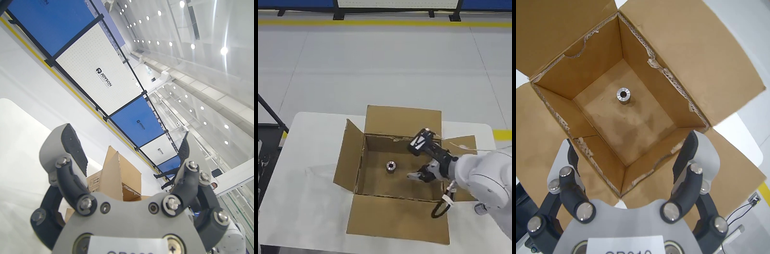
the lone metal cylinder at <623, 94> z-depth: 0.34 m
shallower of point <662, 179> and point <557, 187>: point <557, 187>
nearer item, point <658, 129> vs point <531, 190>: point <531, 190>
depth of point <530, 46>: 0.17 m
Euclidean distance point <557, 187> to point <530, 46>: 0.25 m
camera-to-point <539, 193> distance: 0.19 m
